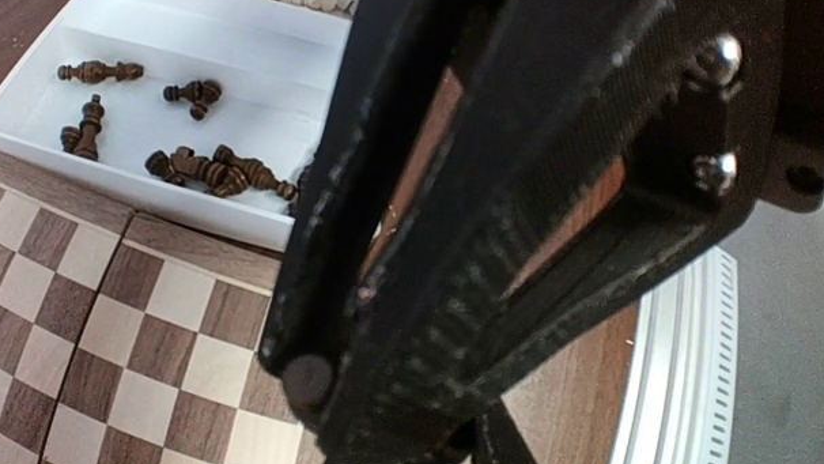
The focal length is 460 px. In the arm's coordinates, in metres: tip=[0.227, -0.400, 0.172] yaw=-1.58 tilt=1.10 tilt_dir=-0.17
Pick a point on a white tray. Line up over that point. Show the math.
White tray: at (170, 6)
Spot straight below the gripper: (430, 406)
Gap right in the picture ≈ -0.190 m
Gap up in the picture ≈ 0.296 m
Picture right, in the arm's axes = (cos(yaw), sin(yaw)) = (cos(-1.58), sin(-1.58)) = (-0.009, -1.000)
Picture up, in the arm's axes = (-sin(yaw), cos(yaw)) = (1.000, -0.009)
Move = gap right · picture right + gap up · picture up = -0.190 · (-0.009, -1.000) + 0.296 · (1.000, -0.009) = (0.298, 0.187) m
Goal = tip + move = (0.227, -0.400) + (0.298, 0.187) = (0.525, -0.213) m
Distance to move = √(0.298² + 0.187²) = 0.352 m
Lined up to begin with (within 0.02 m)? 0.352 ≥ 0.02, so no
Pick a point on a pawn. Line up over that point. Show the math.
Pawn: at (158, 165)
Spot straight below the gripper: (430, 406)
Gap right in the picture ≈ -0.132 m
Gap up in the picture ≈ 0.138 m
Picture right, in the arm's axes = (cos(yaw), sin(yaw)) = (cos(-1.58), sin(-1.58)) = (-0.009, -1.000)
Picture up, in the arm's axes = (-sin(yaw), cos(yaw)) = (1.000, -0.009)
Move = gap right · picture right + gap up · picture up = -0.132 · (-0.009, -1.000) + 0.138 · (1.000, -0.009) = (0.139, 0.131) m
Goal = tip + move = (0.227, -0.400) + (0.139, 0.131) = (0.366, -0.269) m
Distance to move = √(0.139² + 0.131²) = 0.191 m
Lined up to begin with (within 0.02 m)? 0.191 ≥ 0.02, so no
